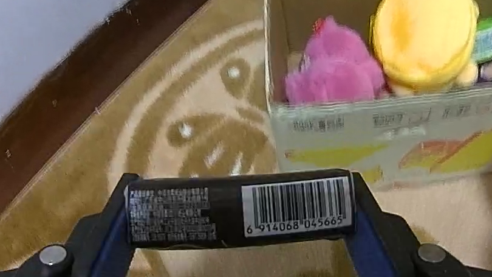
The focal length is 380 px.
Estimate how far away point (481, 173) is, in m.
0.229
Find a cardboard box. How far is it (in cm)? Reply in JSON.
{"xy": [484, 126], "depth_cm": 18.1}
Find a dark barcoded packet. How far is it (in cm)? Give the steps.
Pixel: (292, 206)
Endpoints: (238, 177), (242, 246)
Size in the image = √((242 - 238)² + (246 - 177)²) = 69 px
Actual size ≈ 1.9 cm
Depth = focal length × actual size / size in the image = 380 × 1.9 / 69 = 10.5 cm
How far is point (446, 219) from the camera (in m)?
0.220
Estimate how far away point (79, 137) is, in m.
0.350
